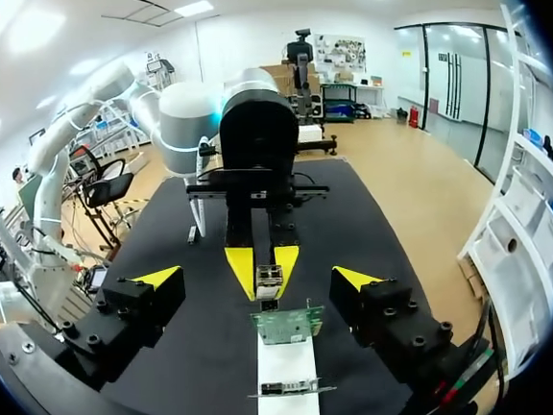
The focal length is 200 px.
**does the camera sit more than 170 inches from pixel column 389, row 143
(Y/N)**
N.

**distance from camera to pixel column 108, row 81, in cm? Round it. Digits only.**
32

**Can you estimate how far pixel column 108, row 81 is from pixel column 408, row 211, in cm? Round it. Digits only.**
197

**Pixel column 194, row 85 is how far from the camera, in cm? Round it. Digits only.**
27

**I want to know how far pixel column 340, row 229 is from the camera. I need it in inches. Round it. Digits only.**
17

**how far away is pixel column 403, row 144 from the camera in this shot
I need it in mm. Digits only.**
2488

